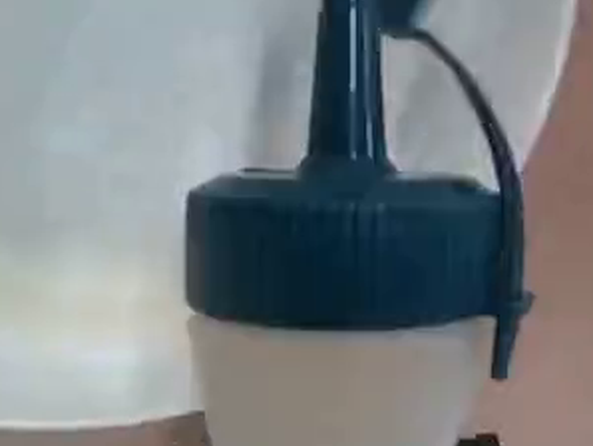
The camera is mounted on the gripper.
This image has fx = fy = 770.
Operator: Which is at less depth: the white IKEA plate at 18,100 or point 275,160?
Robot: the white IKEA plate at 18,100
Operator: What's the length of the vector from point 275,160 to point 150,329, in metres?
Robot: 0.052 m
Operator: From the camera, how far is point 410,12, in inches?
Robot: 6.7 in
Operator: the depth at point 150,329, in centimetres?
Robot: 19.7 cm
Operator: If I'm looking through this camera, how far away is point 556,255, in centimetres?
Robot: 24.5 cm
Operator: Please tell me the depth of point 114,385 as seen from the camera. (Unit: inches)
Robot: 7.7 in
